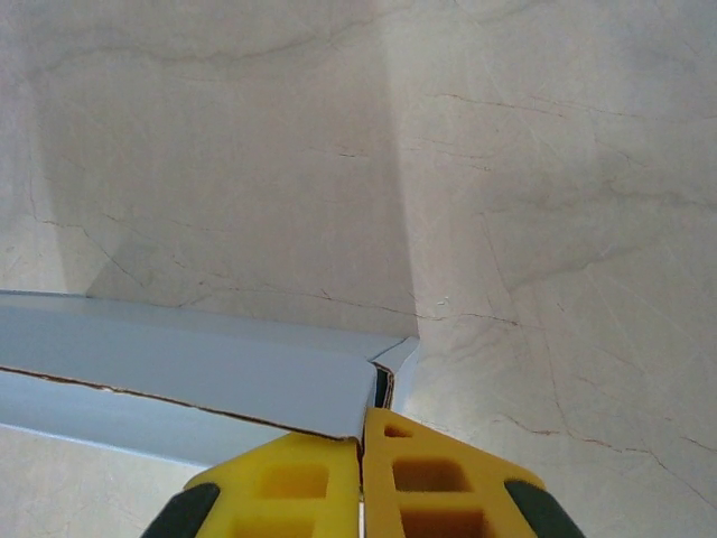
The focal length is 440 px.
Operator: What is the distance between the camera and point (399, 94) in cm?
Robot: 24.4
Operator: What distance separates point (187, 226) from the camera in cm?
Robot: 25.9
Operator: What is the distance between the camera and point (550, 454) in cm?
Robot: 21.0
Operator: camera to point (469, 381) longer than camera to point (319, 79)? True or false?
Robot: False
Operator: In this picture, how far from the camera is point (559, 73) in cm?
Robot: 22.9
